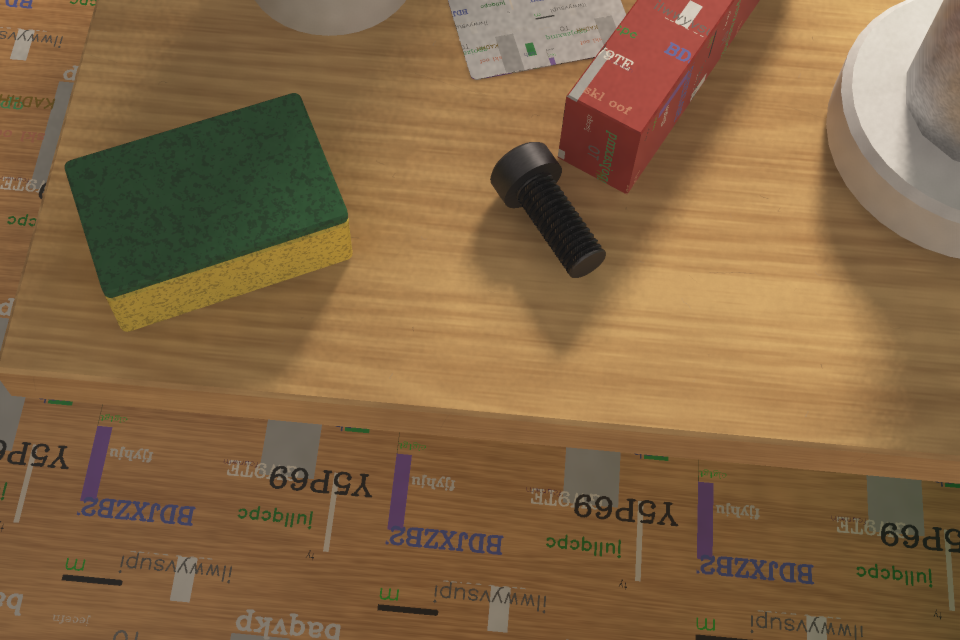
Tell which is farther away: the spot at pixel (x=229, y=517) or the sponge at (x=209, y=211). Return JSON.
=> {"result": "spot at pixel (x=229, y=517)"}
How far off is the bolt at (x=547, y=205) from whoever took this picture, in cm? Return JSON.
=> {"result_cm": 60.4}
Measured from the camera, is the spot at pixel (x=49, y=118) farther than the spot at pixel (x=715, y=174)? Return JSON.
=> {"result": true}
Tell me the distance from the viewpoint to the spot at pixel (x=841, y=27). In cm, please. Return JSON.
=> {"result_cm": 68.2}
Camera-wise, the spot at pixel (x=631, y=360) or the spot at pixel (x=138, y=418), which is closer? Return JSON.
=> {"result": "spot at pixel (x=631, y=360)"}
